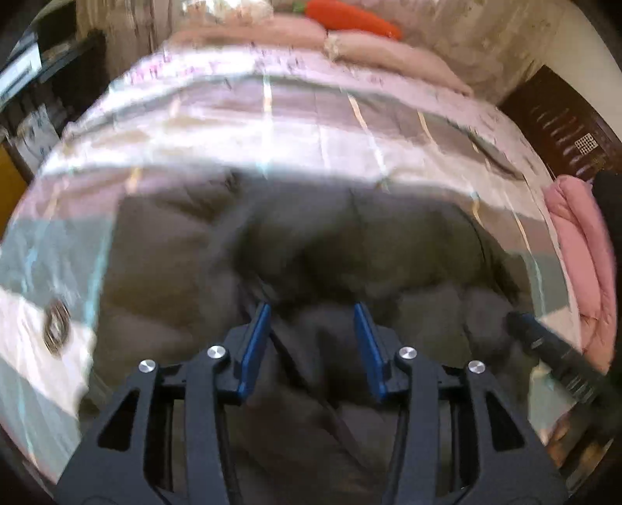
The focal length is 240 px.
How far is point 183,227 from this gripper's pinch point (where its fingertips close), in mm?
172

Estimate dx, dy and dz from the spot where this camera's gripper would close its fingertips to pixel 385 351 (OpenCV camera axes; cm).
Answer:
(2.6, 0.1, -5.6)

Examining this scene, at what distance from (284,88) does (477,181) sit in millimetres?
504

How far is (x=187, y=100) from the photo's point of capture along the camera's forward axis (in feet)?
1.28

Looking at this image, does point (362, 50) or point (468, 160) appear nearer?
point (468, 160)

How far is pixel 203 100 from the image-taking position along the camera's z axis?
39.7 centimetres

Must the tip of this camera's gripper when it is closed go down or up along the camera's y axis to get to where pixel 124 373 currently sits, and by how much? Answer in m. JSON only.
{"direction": "down", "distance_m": 0.067}

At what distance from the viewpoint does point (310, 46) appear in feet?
2.27

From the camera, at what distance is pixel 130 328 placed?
0.511ft

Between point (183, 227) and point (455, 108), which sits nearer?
point (183, 227)

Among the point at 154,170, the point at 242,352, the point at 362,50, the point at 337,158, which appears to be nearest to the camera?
the point at 242,352

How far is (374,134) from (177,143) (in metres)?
0.38

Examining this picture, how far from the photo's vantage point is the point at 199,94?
1.339 ft

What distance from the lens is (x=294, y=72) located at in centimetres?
53.9

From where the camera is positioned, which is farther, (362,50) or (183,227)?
(362,50)

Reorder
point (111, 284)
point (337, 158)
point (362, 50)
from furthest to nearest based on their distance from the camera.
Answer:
point (362, 50)
point (337, 158)
point (111, 284)

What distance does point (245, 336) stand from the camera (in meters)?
0.09

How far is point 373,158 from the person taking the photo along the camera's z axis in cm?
39.5

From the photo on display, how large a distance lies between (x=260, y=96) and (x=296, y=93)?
9.1cm

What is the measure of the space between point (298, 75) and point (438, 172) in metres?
0.45

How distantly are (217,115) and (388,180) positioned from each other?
0.33 meters

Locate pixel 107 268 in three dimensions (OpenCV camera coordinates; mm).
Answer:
(-220, 22, 189)

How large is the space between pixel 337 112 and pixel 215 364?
1.701 ft

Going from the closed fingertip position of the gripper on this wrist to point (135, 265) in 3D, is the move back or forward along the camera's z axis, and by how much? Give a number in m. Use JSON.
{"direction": "forward", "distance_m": 0.063}

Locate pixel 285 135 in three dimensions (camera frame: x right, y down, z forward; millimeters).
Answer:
(-43, -193, 378)

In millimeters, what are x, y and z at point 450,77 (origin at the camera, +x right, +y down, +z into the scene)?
(668, -815, 776)

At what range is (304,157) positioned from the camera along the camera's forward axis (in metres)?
0.36
